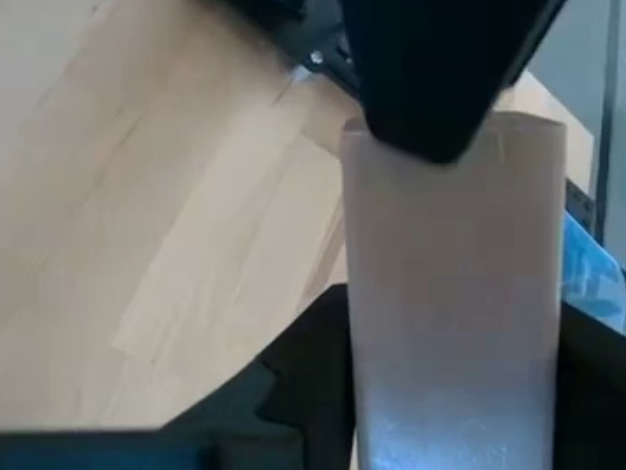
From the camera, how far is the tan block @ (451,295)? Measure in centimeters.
Approximately 8.0 centimetres.
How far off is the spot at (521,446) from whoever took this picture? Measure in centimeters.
Approximately 8.3 centimetres.
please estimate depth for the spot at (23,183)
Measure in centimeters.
Approximately 31.0 centimetres.
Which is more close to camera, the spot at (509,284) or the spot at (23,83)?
The spot at (509,284).
